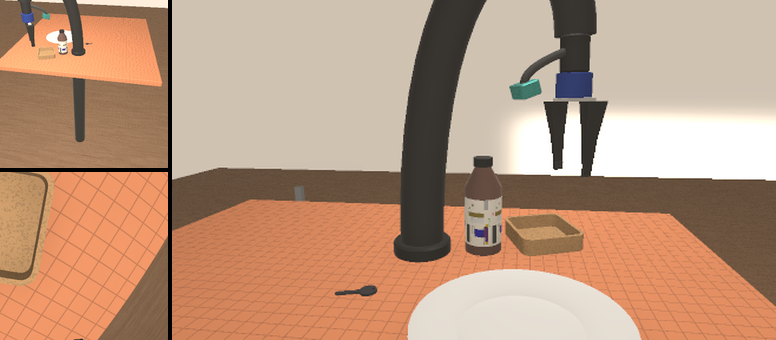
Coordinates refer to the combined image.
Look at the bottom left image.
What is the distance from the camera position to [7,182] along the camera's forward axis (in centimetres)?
21.3

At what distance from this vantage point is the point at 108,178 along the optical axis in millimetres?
238

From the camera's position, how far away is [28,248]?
23.0 cm

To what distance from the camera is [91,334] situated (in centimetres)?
27.1

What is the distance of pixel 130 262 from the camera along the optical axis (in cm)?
26.3

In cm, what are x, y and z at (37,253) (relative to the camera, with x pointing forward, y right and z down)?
(21.0, -3.9, -0.2)

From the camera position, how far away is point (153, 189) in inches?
9.94

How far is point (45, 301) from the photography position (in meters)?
0.25

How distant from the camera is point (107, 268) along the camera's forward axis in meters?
0.26

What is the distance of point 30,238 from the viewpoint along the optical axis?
0.23 meters

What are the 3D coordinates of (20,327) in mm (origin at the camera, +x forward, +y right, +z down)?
(249, -65, 75)
